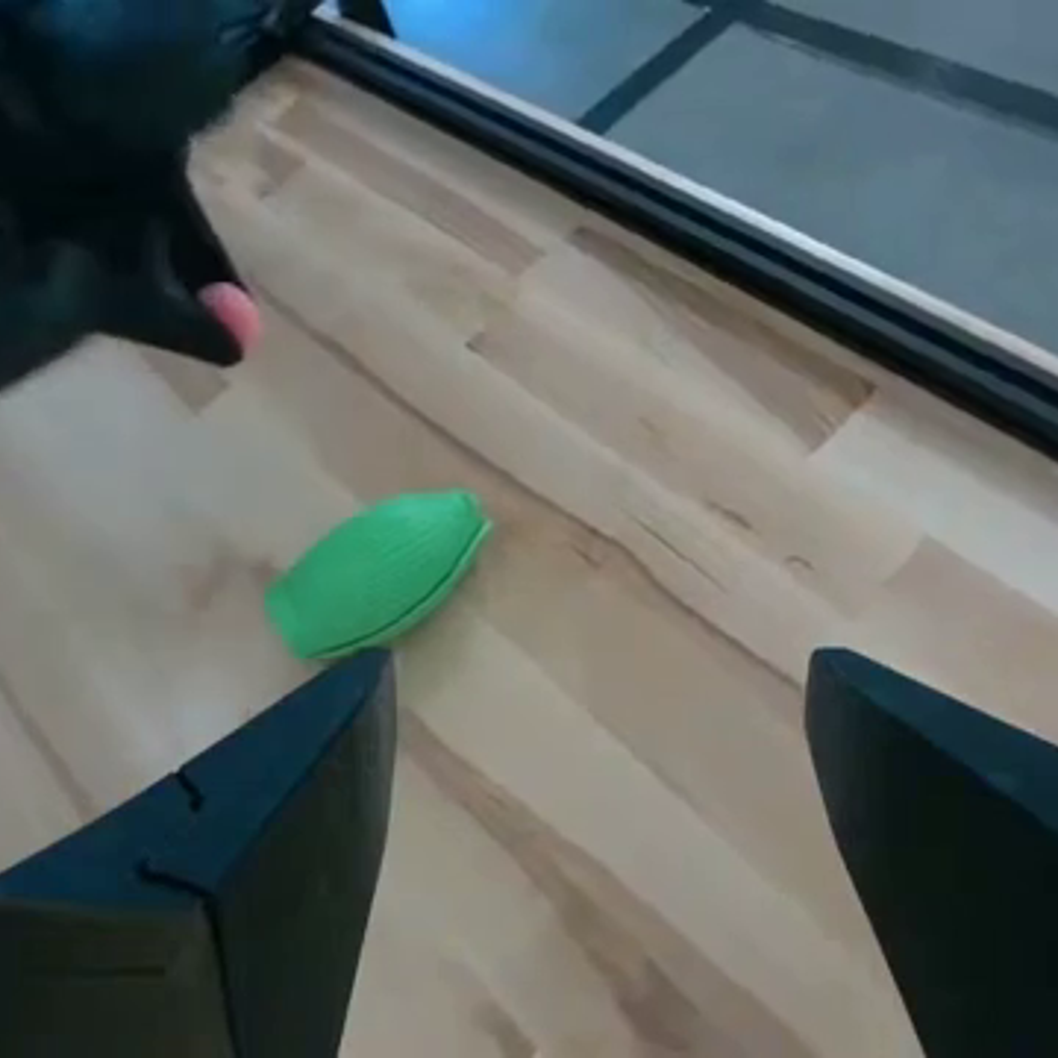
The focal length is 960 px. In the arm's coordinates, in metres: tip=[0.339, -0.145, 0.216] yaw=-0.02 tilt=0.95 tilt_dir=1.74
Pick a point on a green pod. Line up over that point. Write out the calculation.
Green pod: pixel (374, 577)
Spot straight below the gripper: (768, 971)
Offset right in the picture ≈ -0.124 m
Offset up in the picture ≈ 0.134 m
Picture right, in the arm's axes = (cos(yaw), sin(yaw)) = (cos(-0.02), sin(-0.02)) = (1.000, -0.020)
Picture up, in the arm's axes = (-sin(yaw), cos(yaw)) = (0.020, 1.000)
Move = offset right × picture right + offset up × picture up = -0.124 × (1.000, -0.020) + 0.134 × (0.020, 1.000) = (-0.121, 0.136) m
New position = tip + move = (0.339, -0.145) + (-0.121, 0.136) = (0.218, -0.009) m
Length of the move = √((-0.121)² + 0.136²) = 0.182 m
Lined up to begin with (within 0.02 m)? 0.182 ≥ 0.02, so no
